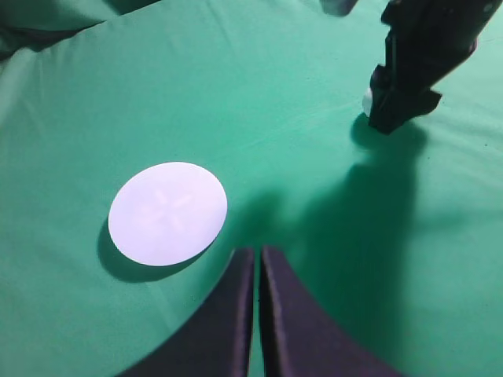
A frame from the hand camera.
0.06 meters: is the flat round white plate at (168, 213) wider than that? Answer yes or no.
Yes.
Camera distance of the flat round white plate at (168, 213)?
385 millimeters.
